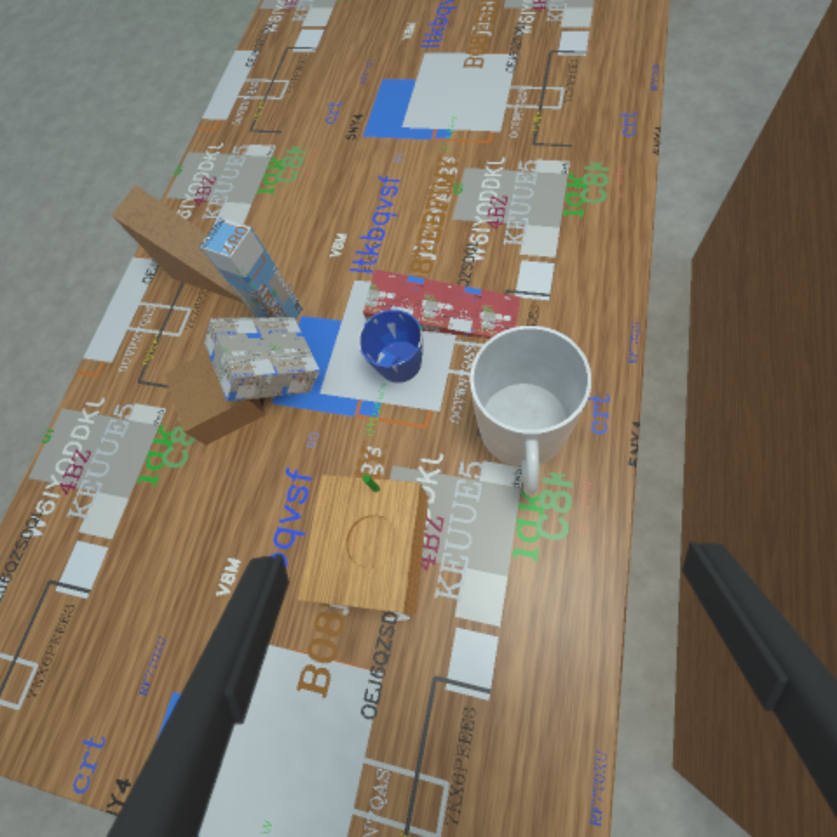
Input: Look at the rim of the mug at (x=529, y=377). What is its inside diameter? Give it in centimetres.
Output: 9 cm.
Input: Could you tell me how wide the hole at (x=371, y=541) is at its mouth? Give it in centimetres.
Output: 4 cm.
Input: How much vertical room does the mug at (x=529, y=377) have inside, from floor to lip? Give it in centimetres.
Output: 10 cm.
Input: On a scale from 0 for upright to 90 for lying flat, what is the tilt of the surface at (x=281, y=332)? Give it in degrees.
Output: 51 degrees.
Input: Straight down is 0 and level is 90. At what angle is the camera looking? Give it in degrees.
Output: 23 degrees.
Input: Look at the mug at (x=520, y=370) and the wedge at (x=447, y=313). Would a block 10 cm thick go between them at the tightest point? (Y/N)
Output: N.
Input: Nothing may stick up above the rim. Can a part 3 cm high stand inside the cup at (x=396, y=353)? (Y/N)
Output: Y.
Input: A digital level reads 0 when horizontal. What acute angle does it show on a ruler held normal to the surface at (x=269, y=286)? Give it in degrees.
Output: 0 degrees.
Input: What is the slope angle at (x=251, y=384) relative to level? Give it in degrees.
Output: 88 degrees.
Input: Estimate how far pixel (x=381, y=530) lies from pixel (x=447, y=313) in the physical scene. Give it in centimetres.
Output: 24 cm.
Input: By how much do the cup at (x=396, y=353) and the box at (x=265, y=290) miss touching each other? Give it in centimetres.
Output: 10 cm.
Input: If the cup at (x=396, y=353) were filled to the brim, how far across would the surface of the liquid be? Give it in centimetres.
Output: 6 cm.
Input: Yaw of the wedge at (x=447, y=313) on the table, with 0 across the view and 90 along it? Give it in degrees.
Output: 12 degrees.
